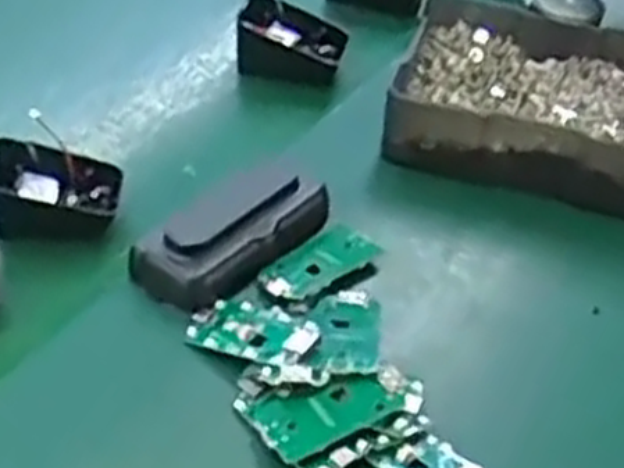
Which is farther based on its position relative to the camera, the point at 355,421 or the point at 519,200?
the point at 519,200

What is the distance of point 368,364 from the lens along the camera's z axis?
458 mm

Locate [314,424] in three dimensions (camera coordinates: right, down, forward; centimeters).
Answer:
(0.1, 7.9, 44.5)

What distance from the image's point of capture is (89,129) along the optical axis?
0.625 meters

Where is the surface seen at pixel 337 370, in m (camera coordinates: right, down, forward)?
(0.010, 0.058, 0.461)

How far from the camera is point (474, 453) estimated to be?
1.676 ft

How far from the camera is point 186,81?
2.170ft

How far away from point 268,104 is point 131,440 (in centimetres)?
27.8

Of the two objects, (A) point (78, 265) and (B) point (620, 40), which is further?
(B) point (620, 40)

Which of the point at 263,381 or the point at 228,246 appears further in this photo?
the point at 228,246

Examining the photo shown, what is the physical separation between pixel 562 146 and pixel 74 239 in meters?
0.258

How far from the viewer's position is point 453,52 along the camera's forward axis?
649mm

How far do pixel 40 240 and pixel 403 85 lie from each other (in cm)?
21.7

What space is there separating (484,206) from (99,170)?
20.8 cm

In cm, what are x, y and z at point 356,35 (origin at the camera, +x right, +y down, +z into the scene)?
(3.1, -14.1, 76.7)

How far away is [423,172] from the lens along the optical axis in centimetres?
59.3

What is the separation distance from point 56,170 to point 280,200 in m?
0.122

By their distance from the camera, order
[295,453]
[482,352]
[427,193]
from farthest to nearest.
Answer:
[427,193] → [482,352] → [295,453]

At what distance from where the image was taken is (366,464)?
441mm

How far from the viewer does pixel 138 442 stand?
448mm

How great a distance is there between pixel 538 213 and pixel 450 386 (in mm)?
124

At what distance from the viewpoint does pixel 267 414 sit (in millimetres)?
453

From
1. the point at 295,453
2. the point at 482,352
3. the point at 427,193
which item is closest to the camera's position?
the point at 295,453
